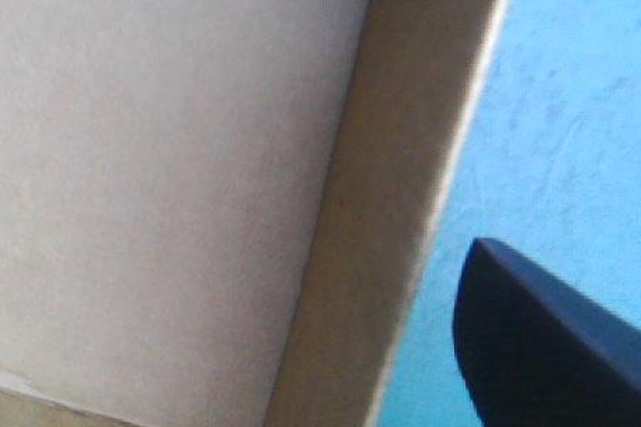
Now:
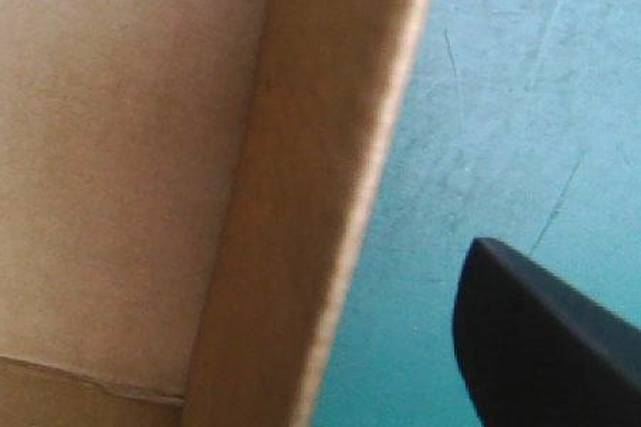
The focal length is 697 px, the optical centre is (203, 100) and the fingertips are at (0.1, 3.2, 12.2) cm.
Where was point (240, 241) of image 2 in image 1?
[314, 321]
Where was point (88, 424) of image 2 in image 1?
out of view
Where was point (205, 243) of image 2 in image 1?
[278, 328]
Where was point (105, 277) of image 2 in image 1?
[196, 353]
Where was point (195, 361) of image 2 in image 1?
out of view
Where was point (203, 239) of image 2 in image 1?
[276, 324]
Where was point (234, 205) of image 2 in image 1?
[305, 295]
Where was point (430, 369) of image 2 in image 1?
out of view
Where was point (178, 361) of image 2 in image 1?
out of view
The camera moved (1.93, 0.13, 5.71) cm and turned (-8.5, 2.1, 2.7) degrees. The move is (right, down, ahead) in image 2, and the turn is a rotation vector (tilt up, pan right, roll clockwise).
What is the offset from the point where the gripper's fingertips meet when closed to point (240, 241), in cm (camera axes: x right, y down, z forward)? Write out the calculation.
Match in image 1: (314, 321)
Lens distortion: small
Without the rotation = (314, 321) rotated by (8.5, -2.1, -2.7) degrees = (292, 206)
Parallax in x = 292 - 240 = 52 px
Pixels from centre = 292 - 203 = 89 px
Depth = (focal length · move right - pixels from centre · move ahead) / parallax = (697 · 1.93 - 89 · 5.71) / 52 = (1345.21 - 508.19) / 52 = 837.02 / 52 = 16.1 cm
Right of the camera = (x - centre x) · depth / focal length = (240 - 203) · 16.1 / 697 = 0.9 cm
Down from the camera = (y - centre y) · depth / focal length = (241 - 100) · 16.1 / 697 = 3.3 cm
Offset = (right, down, depth) - fingertips = (0.9, 3.3, 16.1) - (0.1, 3.2, 12.2) = (0.8, 0.1, 3.9) cm
If I closed now, would that point be between the fingertips? no
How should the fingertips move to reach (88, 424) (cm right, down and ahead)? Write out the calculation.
Match in image 1: out of view, so can't triangulate
Depth ≈ 19.2 cm
Right of the camera = (x - centre x) · depth / focal length = (88 - 203) · 19.2 / 697 = -3.2 cm
Down from the camera = (y - centre y) · depth / focal length = (424 - 100) · 19.2 / 697 = 8.9 cm
Offset = (right, down, depth) - fingertips = (-3.2, 8.9, 19.2) - (0.1, 3.2, 12.2) = (-3.3, 5.7, 7.0) cm
If I closed now, would that point be between the fingertips? no
